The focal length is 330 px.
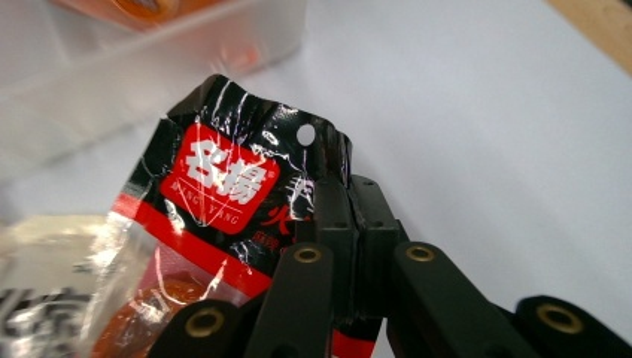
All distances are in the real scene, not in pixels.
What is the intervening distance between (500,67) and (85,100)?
218 millimetres

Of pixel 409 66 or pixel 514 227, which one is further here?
pixel 409 66

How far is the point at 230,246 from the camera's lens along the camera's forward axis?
0.341 ft

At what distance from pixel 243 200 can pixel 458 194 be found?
109 mm

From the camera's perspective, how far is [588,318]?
53 mm

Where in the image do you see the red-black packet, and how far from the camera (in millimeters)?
(224, 194), 106 millimeters

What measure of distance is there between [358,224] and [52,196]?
16.2 cm

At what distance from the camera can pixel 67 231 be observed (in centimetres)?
14.5

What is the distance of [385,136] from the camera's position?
0.17 metres

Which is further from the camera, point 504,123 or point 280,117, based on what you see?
point 504,123

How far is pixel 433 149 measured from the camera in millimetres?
170

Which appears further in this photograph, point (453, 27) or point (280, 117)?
point (453, 27)

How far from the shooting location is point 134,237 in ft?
0.44

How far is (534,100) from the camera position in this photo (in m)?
0.18

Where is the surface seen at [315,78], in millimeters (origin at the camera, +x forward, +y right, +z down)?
(187, 0, -58)

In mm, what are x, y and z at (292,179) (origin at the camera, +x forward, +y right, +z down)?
(111, -8, 0)

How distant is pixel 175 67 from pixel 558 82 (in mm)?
209

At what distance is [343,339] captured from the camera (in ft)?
0.28
